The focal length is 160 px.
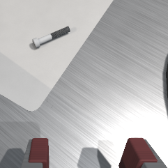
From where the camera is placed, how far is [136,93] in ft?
0.51

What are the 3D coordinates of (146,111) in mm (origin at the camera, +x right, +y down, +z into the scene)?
(53, 25, 149)

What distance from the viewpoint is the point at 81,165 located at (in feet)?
0.40

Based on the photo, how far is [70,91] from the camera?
151mm

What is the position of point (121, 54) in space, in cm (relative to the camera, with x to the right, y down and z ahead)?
(3.5, -2.7, 17.7)

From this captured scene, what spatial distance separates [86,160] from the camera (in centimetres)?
12.3

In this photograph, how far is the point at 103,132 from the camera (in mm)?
136

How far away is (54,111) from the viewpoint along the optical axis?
14.0 cm

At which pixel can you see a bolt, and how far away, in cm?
[50, 37], 17.0 cm

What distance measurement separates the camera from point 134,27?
19.5cm

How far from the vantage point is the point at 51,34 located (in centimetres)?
17.1
